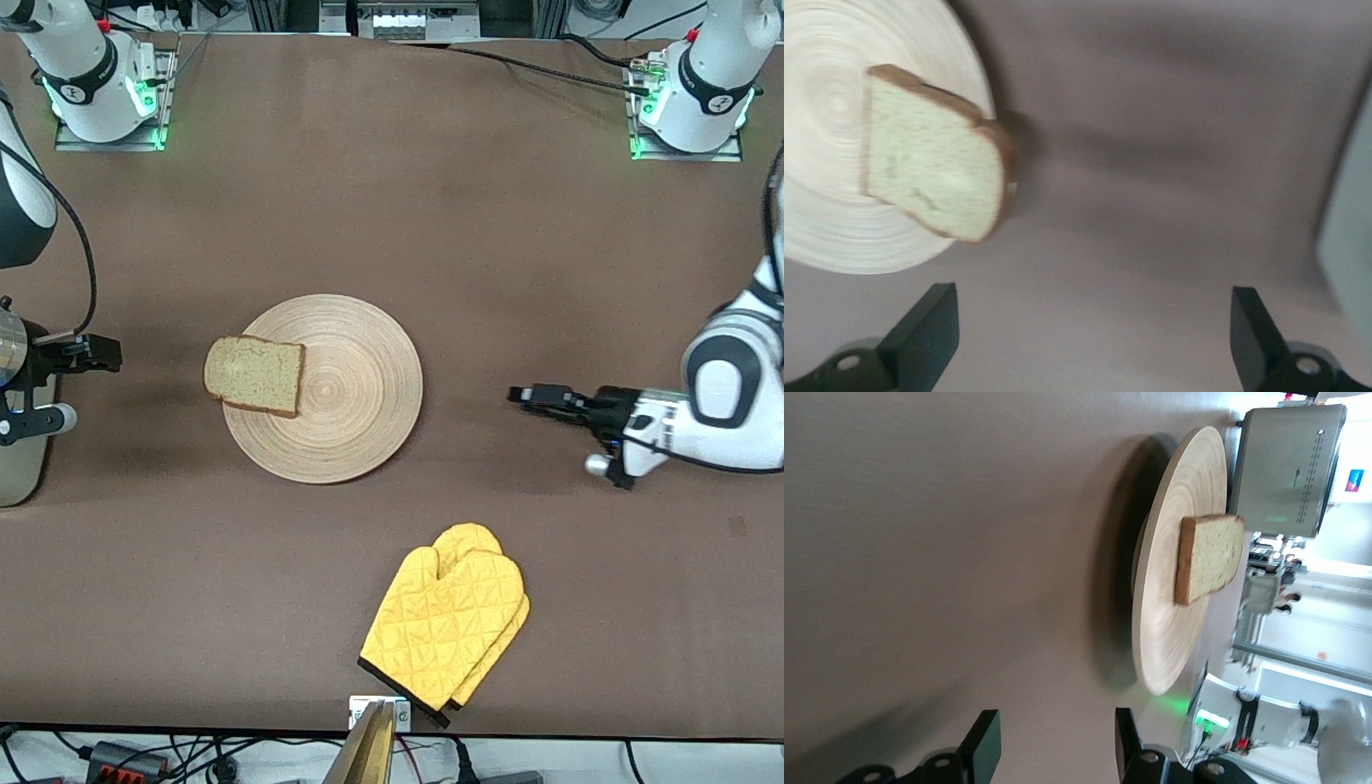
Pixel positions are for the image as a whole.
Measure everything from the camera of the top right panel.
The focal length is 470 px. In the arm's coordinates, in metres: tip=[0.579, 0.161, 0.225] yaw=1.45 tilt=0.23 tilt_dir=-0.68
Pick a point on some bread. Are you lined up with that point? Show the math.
Bread: at (936, 158)
Where the gripper would land: (1147, 116)
Offset right in the image ≈ -0.161 m
Offset up in the image ≈ -0.024 m
Image right, in the arm's axes = (cos(yaw), sin(yaw)) = (cos(1.45), sin(1.45)) = (0.121, 0.993)
Image up, in the arm's axes = (-sin(yaw), cos(yaw)) = (-0.993, 0.121)
Move = offset right · image right + offset up · image up = -0.161 · (0.121, 0.993) + (-0.024) · (-0.993, 0.121) = (0.004, -0.163) m
Goal = tip + move = (0.579, 0.161) + (0.004, -0.163) = (0.583, -0.002) m
Distance to move = √(0.004² + (-0.163)²) = 0.163 m
Lined up (within 0.02 m)? 0.163 ≥ 0.02, so no
